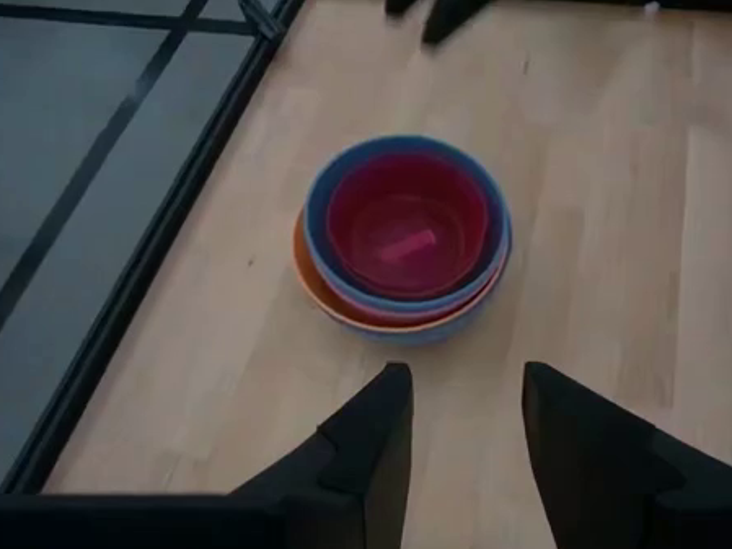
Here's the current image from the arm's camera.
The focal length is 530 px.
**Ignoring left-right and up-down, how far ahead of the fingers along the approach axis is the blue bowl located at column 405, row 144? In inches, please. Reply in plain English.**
That'd be 13.7 in.

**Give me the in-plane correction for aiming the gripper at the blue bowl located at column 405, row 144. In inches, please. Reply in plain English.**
1.1 in to the left and 1.0 in up in the gripper's own frame.

